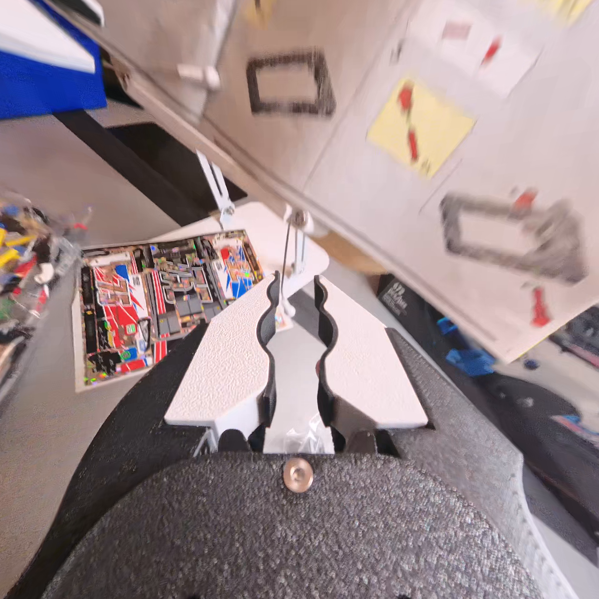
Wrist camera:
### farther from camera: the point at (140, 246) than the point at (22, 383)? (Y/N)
Y.

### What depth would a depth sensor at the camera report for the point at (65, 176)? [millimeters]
Around 339 mm.

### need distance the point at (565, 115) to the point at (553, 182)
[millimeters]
Around 26 mm.

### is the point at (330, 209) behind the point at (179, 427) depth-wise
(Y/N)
Y.

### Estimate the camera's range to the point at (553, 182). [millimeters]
Around 112 mm.

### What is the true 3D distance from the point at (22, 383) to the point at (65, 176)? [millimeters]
Around 285 mm.

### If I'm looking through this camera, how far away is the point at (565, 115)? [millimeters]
Around 105 mm.

